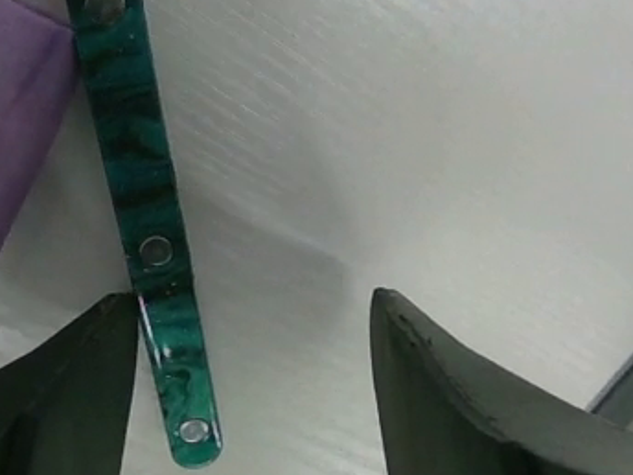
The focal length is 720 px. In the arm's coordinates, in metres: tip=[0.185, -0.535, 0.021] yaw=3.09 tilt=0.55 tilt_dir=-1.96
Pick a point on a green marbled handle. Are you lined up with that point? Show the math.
Green marbled handle: at (138, 179)
Spot straight below the gripper: (249, 301)
Error right in the picture ≈ -0.022 m
Error up in the picture ≈ 0.030 m
Picture right, in the arm's axes = (cos(yaw), sin(yaw)) = (cos(3.09), sin(3.09)) = (-0.999, 0.052)
Picture up, in the arm's axes = (-sin(yaw), cos(yaw)) = (-0.052, -0.999)
Move = error right · picture right + error up · picture up = -0.022 · (-0.999, 0.052) + 0.030 · (-0.052, -0.999) = (0.020, -0.031) m
Goal = tip + move = (0.185, -0.535) + (0.020, -0.031) = (0.205, -0.566) m
Length of the move = √(0.020² + (-0.031)²) = 0.037 m
Lined up (within 0.02 m)? 0.037 ≥ 0.02, so no
